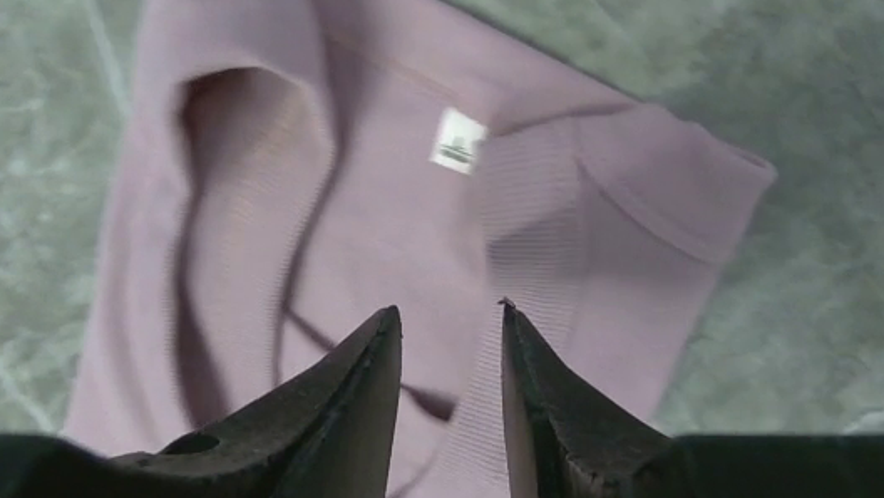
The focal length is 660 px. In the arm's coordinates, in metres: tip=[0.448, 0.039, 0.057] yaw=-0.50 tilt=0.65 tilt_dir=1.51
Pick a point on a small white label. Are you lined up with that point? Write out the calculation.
Small white label: at (461, 134)
Where the gripper would land if it went straight down: (497, 272)
Offset right in the image ≈ -0.011 m
Offset up in the image ≈ 0.037 m
Image right, in the arm's axes = (cos(yaw), sin(yaw)) = (cos(-0.50), sin(-0.50)) = (0.878, -0.479)
Image up, in the arm's axes = (-sin(yaw), cos(yaw)) = (0.479, 0.878)
Move = offset right × image right + offset up × image up = -0.011 × (0.878, -0.479) + 0.037 × (0.479, 0.878) = (0.008, 0.038) m
Goal = tip + move = (0.448, 0.039) + (0.008, 0.038) = (0.456, 0.077) m
Distance to move = √(0.008² + 0.038²) = 0.039 m
Lined up (within 0.02 m)? 0.039 ≥ 0.02, so no
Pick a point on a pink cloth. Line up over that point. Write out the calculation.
Pink cloth: at (282, 207)
Where the gripper would land if it went straight down: (497, 272)
Offset right in the image ≈ -0.065 m
Offset up in the image ≈ 0.015 m
Image right, in the arm's axes = (cos(yaw), sin(yaw)) = (cos(-0.50), sin(-0.50)) = (0.878, -0.479)
Image up, in the arm's axes = (-sin(yaw), cos(yaw)) = (0.479, 0.878)
Move = offset right × image right + offset up × image up = -0.065 × (0.878, -0.479) + 0.015 × (0.479, 0.878) = (-0.050, 0.044) m
Goal = tip + move = (0.448, 0.039) + (-0.050, 0.044) = (0.398, 0.083) m
Distance to move = √((-0.050)² + 0.044²) = 0.067 m
Lined up before the move (within 0.02 m)? 0.067 ≥ 0.02, so no
